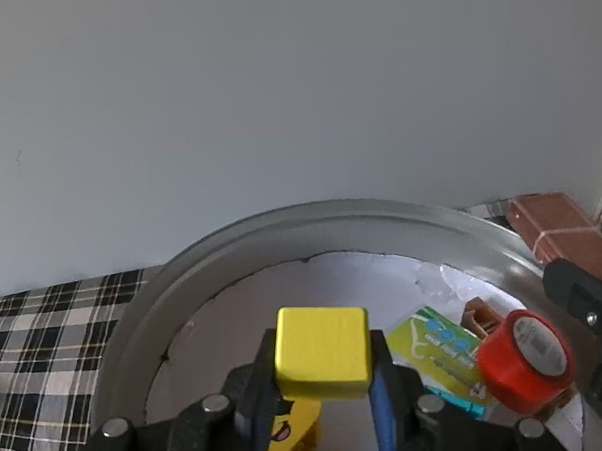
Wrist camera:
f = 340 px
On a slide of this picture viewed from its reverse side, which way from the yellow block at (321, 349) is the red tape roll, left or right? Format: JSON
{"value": "left"}
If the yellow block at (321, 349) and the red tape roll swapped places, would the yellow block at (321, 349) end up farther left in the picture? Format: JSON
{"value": "no"}
